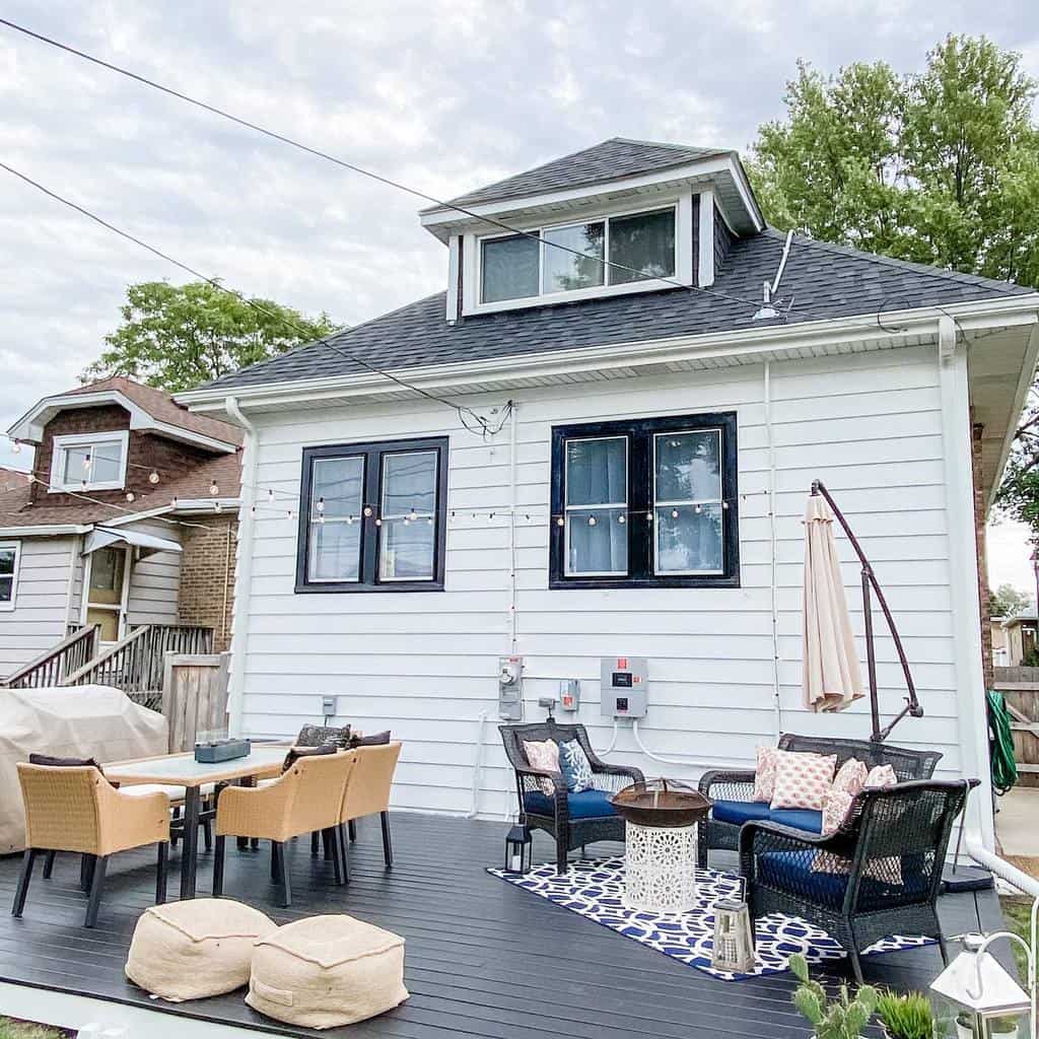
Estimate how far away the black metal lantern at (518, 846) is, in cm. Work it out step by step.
Opposite edges: (523, 823), (520, 875)
True span: about 31.3 cm
Apparent span = sqrt((523 - 520)^2 + (875 - 823)^2) = 52 px
Focal length: about 920 px
Distance = focal length * true span / apparent span = 920 * 31.3 / 52 = 553.8 cm
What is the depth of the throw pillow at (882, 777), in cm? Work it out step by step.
Opposite edges: (864, 781), (897, 781)
True span: about 17.1 cm
Apparent span = 897 - 864 = 33 px
Distance = focal length * true span / apparent span = 920 * 17.1 / 33 = 476.7 cm
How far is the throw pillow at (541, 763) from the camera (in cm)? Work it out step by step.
Opposite edges: (547, 739), (549, 796)
True span: about 36.9 cm
Apparent span = sqrt((549 - 547)^2 + (796 - 739)^2) = 57 px
Distance = focal length * true span / apparent span = 920 * 36.9 / 57 = 595.6 cm
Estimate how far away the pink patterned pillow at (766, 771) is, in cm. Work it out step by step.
Opposite edges: (769, 746), (763, 803)
True span: about 35.5 cm
Apparent span = sqrt((769 - 763)^2 + (803 - 746)^2) = 57 px
Distance = focal length * true span / apparent span = 920 * 35.5 / 57 = 573.0 cm
